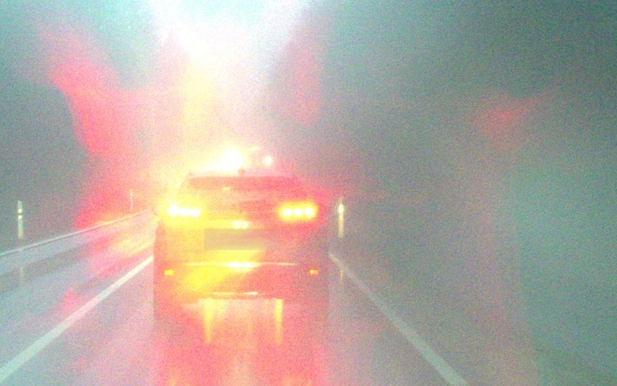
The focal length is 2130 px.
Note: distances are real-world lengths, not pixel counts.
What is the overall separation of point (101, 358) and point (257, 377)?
1479mm

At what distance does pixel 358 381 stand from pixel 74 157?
3.40 m

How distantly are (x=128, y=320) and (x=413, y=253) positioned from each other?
2763 mm

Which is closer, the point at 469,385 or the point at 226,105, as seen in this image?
the point at 469,385

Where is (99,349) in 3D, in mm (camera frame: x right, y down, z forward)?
(-1947, 1442, 19782)

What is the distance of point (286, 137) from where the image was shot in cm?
2000

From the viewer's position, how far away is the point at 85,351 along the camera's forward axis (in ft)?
65.4

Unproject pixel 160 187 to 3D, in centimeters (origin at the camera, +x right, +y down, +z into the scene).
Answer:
(-139, -5, 2007)

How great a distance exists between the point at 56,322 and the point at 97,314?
240 centimetres

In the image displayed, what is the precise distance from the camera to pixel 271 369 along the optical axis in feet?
65.9

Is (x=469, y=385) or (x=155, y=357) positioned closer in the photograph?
(x=469, y=385)

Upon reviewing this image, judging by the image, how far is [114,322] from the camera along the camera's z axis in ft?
65.4

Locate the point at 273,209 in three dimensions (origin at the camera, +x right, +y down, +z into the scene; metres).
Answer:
(-0.33, 0.15, 19.99)

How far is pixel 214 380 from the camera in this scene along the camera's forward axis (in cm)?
1994

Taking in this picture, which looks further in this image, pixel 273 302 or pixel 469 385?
pixel 273 302

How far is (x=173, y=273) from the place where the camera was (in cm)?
2001

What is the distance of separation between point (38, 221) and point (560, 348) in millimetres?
36531

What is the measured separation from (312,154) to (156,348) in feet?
7.62

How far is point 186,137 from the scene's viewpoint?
20.0m

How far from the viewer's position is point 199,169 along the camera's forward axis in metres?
20.1

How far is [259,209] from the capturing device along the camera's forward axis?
1995 centimetres
